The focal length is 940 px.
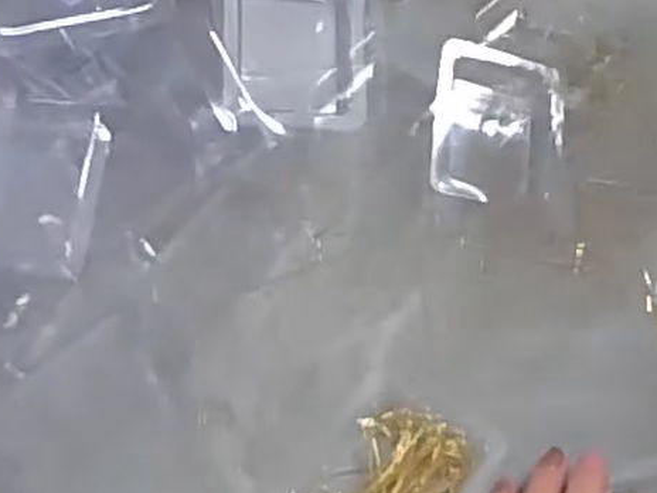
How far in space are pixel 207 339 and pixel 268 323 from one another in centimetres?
3.1

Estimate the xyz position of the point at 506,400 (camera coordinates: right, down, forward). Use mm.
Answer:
(89, 77, 466)

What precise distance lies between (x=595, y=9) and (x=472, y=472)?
12.10 inches

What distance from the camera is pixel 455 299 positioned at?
1.615 feet

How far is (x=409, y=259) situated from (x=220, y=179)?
0.115 m

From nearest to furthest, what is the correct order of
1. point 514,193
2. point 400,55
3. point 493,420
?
point 493,420 → point 514,193 → point 400,55

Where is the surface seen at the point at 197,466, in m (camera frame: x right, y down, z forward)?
(-0.061, 0.104, 0.457)

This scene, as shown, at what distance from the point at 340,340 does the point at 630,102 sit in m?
0.225

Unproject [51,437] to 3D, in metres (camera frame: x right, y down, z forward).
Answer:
(-0.131, 0.091, 0.466)

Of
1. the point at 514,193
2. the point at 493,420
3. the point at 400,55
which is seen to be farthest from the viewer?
the point at 400,55

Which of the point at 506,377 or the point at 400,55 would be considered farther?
the point at 400,55

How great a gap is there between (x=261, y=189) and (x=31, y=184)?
0.119m

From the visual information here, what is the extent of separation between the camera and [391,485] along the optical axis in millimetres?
437

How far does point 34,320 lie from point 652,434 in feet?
1.029

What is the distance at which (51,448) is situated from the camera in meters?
0.463

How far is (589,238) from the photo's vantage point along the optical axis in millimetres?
505

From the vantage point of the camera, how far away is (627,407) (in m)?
0.463

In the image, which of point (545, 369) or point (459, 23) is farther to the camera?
point (459, 23)

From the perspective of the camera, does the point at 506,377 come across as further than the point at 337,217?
No

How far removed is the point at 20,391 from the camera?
476mm

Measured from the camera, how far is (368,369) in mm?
472

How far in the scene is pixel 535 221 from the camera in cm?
51.0

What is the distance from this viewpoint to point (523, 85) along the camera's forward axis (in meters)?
0.518
